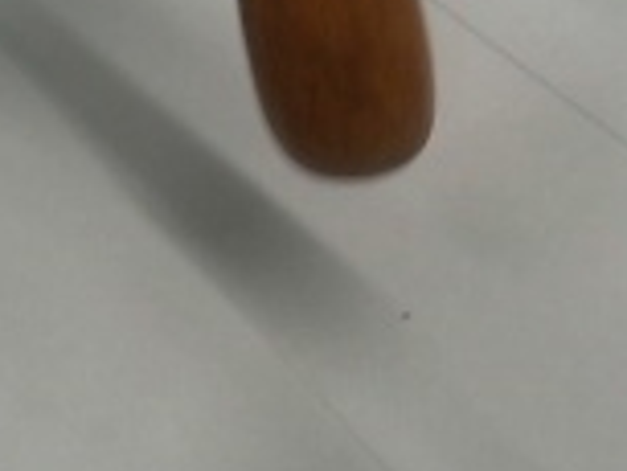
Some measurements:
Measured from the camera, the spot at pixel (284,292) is 7.9 in away.
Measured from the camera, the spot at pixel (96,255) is 8.2 in away.
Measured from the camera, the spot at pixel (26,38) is 9.5 in away.
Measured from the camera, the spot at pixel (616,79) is 8.7 in away.
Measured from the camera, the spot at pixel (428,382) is 7.5 in away.
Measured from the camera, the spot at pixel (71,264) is 8.2 in away.
